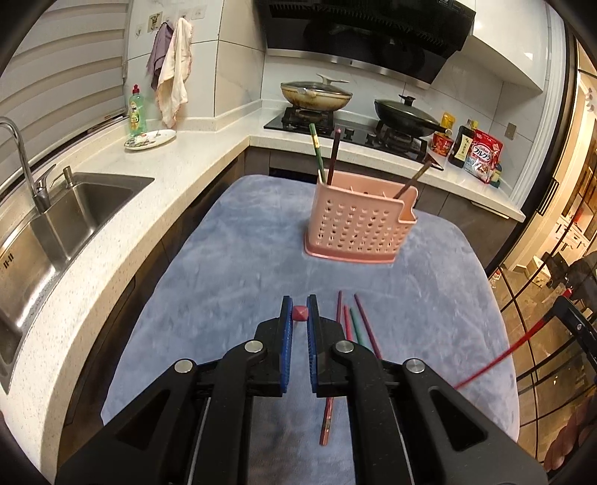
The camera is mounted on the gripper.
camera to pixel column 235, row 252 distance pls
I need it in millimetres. 399 mm.
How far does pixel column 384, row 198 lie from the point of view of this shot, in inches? 12.9 in.
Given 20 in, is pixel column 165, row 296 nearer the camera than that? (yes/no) Yes.
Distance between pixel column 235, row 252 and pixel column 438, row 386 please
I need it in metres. 0.382 m.
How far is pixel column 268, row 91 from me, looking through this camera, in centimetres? 111.3 cm.
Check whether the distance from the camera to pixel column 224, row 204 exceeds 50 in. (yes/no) No.
